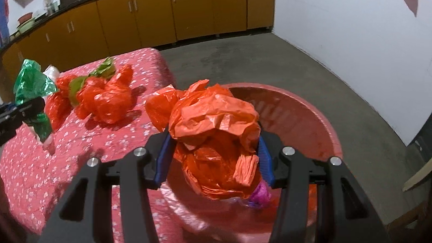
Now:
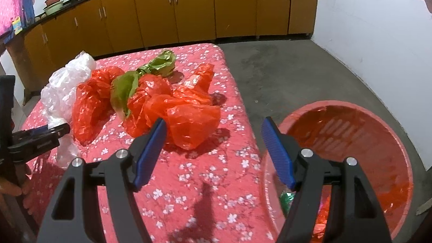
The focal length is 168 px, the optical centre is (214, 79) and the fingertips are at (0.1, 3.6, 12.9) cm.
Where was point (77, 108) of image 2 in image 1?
[48, 105]
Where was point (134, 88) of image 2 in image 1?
[81, 87]
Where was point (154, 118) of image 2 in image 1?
[90, 104]
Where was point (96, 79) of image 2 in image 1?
[59, 84]
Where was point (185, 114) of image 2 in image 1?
[104, 98]
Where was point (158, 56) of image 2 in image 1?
[102, 63]
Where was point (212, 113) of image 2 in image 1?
[121, 97]
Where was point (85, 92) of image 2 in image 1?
[52, 94]
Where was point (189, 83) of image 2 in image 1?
[114, 79]
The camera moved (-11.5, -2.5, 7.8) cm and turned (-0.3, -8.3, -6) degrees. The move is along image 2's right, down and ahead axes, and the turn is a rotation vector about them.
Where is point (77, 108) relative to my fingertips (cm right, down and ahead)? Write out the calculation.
Match in image 1: (48, 105)
Lens distortion: too large to triangulate
Depth by eye ≈ 19.4 cm
Right of the camera ≈ -21.4 cm
Down from the camera ≈ 4.6 cm
Offset = (right, down, depth) − fingertips = (-21.4, 4.6, 19.4) − (0.1, 3.6, 12.9) = (-21.5, 1.0, 6.5) cm
Would the fingertips close on that exact spot? no
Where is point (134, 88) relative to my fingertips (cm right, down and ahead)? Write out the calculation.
Match in image 1: (81, 87)
Lens distortion: too large to triangulate
Depth by eye ≈ 21.7 cm
Right of the camera ≈ -11.3 cm
Down from the camera ≈ 1.4 cm
Offset = (right, down, depth) − fingertips = (-11.3, 1.4, 21.7) − (0.1, 3.6, 12.9) = (-11.4, -2.2, 8.8) cm
Would the fingertips close on that exact spot? no
